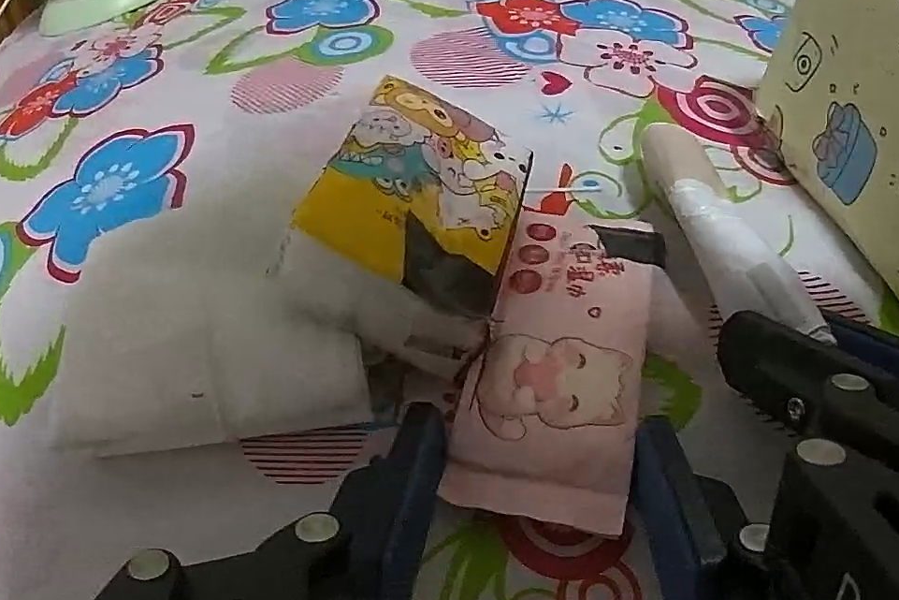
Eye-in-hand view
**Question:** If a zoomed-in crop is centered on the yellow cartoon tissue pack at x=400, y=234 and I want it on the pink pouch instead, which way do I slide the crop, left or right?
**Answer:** Right.

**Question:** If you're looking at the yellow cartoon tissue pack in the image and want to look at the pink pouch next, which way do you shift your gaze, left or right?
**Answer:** Right.

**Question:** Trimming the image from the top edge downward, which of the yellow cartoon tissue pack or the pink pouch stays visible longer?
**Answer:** The pink pouch.

